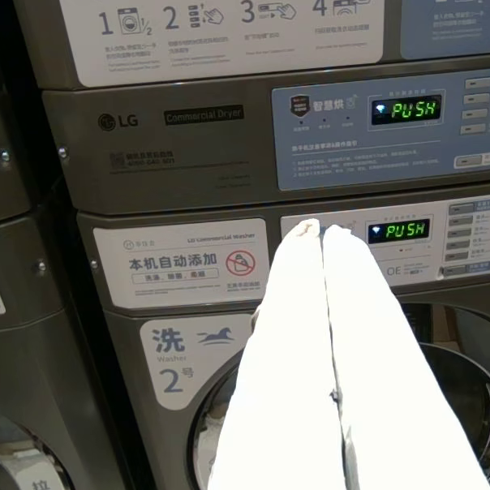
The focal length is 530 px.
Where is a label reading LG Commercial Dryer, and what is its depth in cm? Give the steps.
Pixel: (165, 29)
Endpoints: (67, 33), (383, 33)
Span in the image = 383 - 67 = 316 px
Actual span ≈ 28.6 cm
Depth = focal length × actual span / span in the image = 530 × 28.6 / 316 = 48.0 cm
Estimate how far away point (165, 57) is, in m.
0.49
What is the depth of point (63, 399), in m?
0.71
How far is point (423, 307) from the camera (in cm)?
66.5
